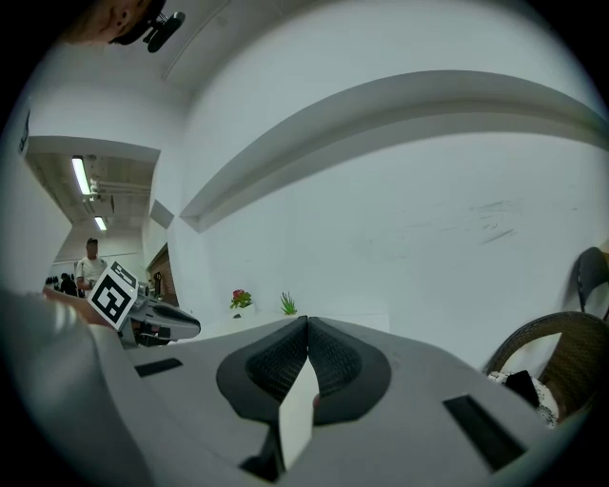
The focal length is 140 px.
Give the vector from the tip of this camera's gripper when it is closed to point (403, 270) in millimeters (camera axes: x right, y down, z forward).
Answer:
(339, 34, 326)

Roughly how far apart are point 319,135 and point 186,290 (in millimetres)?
1345

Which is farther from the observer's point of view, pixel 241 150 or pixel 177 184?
pixel 177 184

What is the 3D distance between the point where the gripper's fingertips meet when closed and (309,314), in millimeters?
561

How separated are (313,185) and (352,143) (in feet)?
0.772

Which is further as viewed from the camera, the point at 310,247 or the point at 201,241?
the point at 201,241

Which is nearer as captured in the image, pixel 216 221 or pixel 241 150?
pixel 241 150

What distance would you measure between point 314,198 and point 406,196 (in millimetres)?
345

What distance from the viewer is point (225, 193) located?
846 millimetres

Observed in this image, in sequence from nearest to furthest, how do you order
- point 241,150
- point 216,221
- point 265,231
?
point 241,150, point 265,231, point 216,221

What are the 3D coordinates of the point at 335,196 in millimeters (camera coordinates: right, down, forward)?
(112, -188, 532)

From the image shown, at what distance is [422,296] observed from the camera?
403 millimetres

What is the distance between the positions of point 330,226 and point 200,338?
29.88 inches

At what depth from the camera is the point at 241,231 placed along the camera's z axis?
79.2 cm

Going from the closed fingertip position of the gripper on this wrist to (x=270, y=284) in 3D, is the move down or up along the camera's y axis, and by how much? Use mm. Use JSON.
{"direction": "down", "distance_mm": 149}

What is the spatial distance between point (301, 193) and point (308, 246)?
0.761ft

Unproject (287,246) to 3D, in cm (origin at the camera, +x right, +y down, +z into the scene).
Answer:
(-8.3, 0.7, 64.2)

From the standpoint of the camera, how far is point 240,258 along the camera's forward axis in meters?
0.807

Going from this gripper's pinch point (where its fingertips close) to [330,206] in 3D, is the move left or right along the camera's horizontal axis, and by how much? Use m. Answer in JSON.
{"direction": "right", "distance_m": 0.101}

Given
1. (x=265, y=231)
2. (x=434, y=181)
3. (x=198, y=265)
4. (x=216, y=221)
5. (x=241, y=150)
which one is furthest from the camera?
(x=198, y=265)

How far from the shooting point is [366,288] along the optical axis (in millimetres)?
494

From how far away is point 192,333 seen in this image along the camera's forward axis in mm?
202

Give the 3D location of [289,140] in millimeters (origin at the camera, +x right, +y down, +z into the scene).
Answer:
(-71, -451, 536)

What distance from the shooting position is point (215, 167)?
2.028 ft

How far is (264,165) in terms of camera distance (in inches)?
26.76

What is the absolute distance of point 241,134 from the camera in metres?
0.521

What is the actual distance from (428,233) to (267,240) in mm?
668
